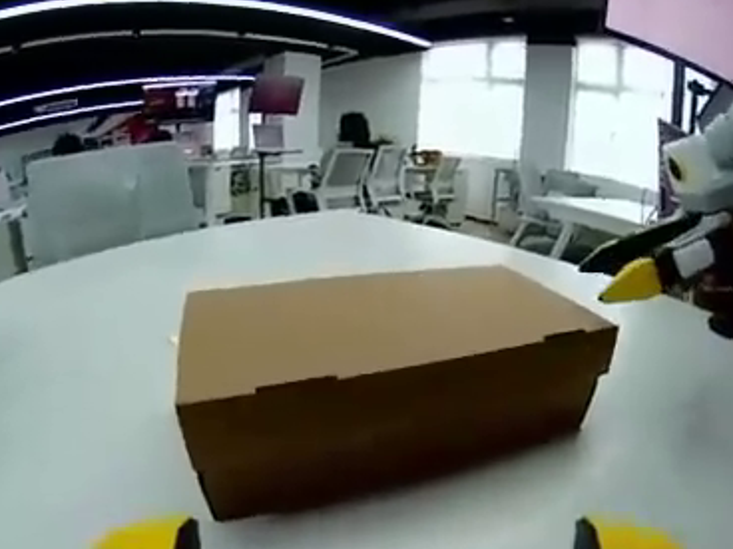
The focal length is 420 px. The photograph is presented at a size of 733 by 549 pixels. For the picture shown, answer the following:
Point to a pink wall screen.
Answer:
(698, 2)

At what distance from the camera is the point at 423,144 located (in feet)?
19.03

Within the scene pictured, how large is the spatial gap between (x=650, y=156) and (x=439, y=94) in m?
2.93

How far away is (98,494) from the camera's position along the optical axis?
211 millimetres

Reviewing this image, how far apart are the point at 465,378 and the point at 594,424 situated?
0.555 feet

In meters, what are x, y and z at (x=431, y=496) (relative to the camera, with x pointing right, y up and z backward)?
(0.041, -0.139, -0.237)

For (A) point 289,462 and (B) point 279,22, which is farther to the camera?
(B) point 279,22

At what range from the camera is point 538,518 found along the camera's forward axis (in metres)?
0.21

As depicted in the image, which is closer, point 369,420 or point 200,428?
point 200,428

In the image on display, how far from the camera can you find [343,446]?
0.22 metres

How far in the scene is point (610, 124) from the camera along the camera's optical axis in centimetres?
414.4

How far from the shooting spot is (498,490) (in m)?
0.24

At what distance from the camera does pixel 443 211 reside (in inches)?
199.48

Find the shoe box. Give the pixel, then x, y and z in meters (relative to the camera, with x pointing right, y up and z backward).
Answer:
(389, 380), at (0.012, -0.056, -0.215)

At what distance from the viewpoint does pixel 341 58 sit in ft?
20.64

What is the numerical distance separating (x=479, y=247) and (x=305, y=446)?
0.76 m

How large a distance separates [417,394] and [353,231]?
0.79 meters

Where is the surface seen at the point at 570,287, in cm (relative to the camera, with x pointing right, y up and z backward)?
(35.7, -1.3, -67.9)

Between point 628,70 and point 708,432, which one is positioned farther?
point 628,70

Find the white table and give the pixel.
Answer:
(10, 456)
